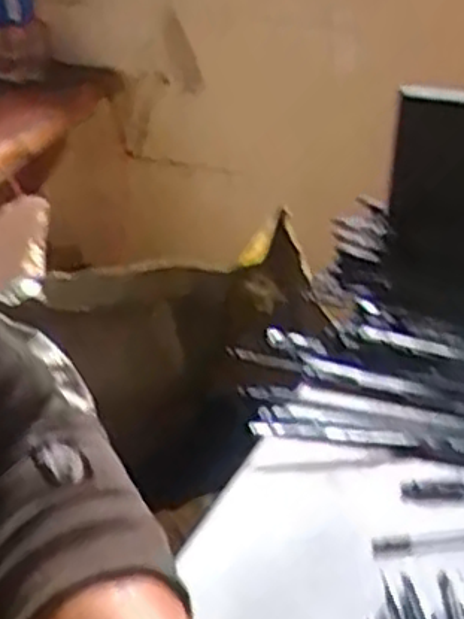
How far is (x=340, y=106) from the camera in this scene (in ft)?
5.23

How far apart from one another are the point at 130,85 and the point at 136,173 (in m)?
0.15

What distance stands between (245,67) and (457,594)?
1.57 m

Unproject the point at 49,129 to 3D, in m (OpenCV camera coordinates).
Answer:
(-0.302, -0.296, 1.497)

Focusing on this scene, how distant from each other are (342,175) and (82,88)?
1.591ft

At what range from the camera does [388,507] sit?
393 millimetres

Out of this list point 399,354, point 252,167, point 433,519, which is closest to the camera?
point 433,519

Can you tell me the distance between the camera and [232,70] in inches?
71.83

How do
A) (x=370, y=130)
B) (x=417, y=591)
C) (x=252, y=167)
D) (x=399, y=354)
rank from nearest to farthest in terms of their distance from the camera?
(x=417, y=591) < (x=399, y=354) < (x=370, y=130) < (x=252, y=167)

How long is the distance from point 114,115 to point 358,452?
128.3cm

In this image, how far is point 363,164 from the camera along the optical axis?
159.4cm

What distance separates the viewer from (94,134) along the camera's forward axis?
1643mm

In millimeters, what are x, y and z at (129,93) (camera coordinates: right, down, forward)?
(-179, -371, 1576)

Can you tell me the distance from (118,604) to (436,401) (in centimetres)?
25.5

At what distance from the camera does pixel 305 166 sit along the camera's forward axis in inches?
68.99

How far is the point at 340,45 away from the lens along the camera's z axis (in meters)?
1.53

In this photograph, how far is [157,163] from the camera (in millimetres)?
1638

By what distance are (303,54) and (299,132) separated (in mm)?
154

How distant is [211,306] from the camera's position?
0.75m

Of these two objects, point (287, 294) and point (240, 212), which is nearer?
point (287, 294)

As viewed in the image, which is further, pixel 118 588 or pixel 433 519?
pixel 433 519

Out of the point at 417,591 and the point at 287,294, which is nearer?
the point at 417,591

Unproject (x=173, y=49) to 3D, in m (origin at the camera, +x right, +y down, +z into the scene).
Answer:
(-0.097, -0.426, 1.517)
